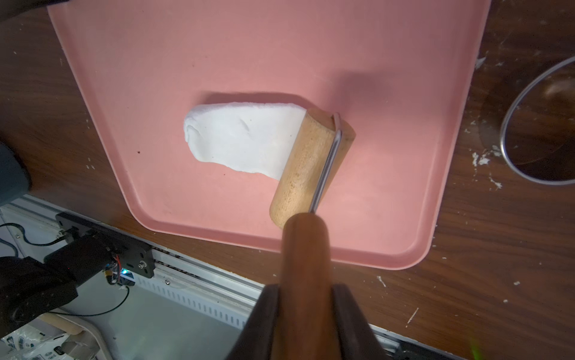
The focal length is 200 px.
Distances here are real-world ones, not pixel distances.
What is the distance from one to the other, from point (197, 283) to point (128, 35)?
12.85 inches

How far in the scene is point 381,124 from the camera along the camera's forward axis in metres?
0.175

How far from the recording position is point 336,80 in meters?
0.172

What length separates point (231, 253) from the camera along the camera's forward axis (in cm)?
28.6

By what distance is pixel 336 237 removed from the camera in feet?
0.751

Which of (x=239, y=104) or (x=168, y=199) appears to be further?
(x=168, y=199)

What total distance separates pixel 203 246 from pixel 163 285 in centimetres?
15.7

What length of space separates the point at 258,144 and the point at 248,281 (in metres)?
0.201

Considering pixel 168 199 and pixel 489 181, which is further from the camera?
pixel 168 199

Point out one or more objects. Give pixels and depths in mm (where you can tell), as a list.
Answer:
- metal ring cutter (505, 124)
- irregular white dough (239, 139): 204 mm
- pink tray (279, 46): 173 mm
- wooden roller (311, 162)

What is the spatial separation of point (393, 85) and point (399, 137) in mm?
40

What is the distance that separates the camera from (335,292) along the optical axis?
2.94 inches

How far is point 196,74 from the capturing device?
0.658 ft

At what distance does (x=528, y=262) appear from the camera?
0.187 metres

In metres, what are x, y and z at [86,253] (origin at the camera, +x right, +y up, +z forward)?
(-0.345, -0.113, 0.337)

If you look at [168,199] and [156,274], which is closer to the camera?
[168,199]

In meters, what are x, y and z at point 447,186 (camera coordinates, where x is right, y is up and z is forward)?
(0.138, -0.005, 0.179)

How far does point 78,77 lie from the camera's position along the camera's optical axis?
0.230 m
